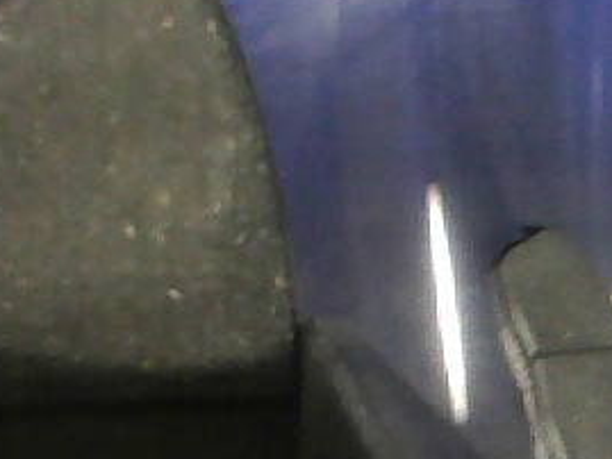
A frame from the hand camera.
Are the camera and the surface at (437, 228) separated by more than 20 centimetres?
a) Yes
b) No

a)

Are the camera and the surface at (64, 214) separated by more than 20 centimetres?
a) Yes
b) No

b)

Are the camera and the surface at (280, 271) separated by more than 21 centimetres?
a) No
b) Yes

a)

Are the camera and the surface at (103, 105) separated by more than 20 centimetres?
a) No
b) Yes

a)

